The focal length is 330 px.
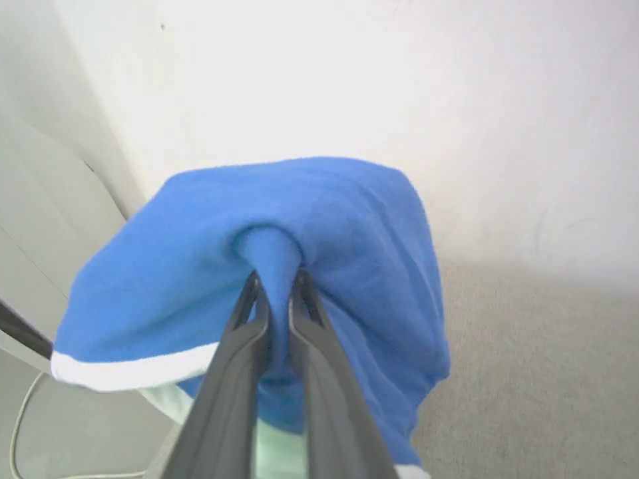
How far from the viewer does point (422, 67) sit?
354 millimetres

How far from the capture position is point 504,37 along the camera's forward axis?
1.034 ft

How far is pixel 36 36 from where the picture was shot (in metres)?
0.486

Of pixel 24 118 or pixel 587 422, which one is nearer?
pixel 587 422

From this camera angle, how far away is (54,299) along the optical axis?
0.560 metres

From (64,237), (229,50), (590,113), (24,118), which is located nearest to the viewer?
(590,113)

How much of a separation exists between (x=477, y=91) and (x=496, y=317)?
0.231 m

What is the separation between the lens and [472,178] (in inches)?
16.49

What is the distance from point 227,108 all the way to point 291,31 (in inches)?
5.88

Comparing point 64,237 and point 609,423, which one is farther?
point 64,237

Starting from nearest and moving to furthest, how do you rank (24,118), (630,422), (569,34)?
(630,422)
(569,34)
(24,118)

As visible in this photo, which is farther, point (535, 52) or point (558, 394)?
point (535, 52)

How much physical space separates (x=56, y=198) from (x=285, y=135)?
0.428 metres

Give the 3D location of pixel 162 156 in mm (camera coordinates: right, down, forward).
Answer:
(-290, -153, 579)

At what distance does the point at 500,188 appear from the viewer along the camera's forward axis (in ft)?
1.362

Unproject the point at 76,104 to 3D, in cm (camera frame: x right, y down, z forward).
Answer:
(-45.1, -25.2, 56.0)

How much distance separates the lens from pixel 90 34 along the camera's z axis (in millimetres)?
453

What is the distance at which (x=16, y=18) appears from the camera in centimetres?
47.4

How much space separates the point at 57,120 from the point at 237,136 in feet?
1.413

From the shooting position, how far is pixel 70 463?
582 mm

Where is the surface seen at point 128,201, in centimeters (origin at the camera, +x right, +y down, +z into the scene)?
(-43.8, -8.7, 71.5)

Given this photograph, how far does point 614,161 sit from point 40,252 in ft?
2.633

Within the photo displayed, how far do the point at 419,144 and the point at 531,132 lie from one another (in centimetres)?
11.5
